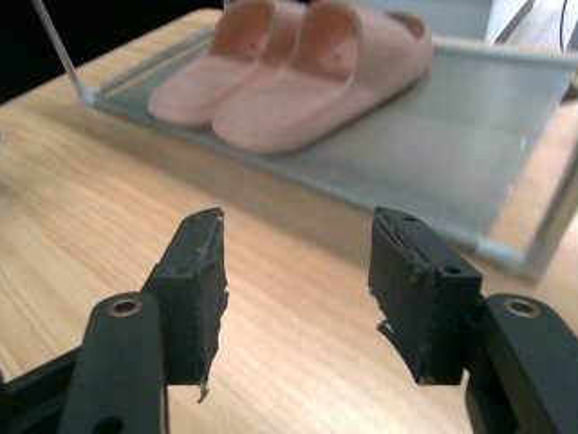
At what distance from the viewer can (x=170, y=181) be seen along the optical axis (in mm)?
327

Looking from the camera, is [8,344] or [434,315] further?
[8,344]

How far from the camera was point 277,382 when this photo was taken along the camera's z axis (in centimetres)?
19.8

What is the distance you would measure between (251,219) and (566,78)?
0.308 meters

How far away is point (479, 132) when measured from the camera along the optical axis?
320 mm

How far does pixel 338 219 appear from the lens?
0.897ft

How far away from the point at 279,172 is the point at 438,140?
129mm

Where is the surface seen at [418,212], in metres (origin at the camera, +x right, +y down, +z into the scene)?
(0.085, -0.003, 0.267)

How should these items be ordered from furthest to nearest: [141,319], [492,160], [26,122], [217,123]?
1. [26,122]
2. [217,123]
3. [492,160]
4. [141,319]

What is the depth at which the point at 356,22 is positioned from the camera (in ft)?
1.079

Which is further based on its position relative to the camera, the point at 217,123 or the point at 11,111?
the point at 11,111

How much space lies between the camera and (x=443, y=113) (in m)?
0.345

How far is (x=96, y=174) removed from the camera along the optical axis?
34.7 cm

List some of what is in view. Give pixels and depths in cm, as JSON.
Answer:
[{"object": "slides", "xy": [289, 69], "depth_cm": 37.6}]

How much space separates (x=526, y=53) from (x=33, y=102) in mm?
562

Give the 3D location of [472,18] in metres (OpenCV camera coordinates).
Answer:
(0.694, -0.753, 1.528)

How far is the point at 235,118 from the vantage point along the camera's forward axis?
1.070 feet

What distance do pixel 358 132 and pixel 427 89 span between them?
9.2 cm
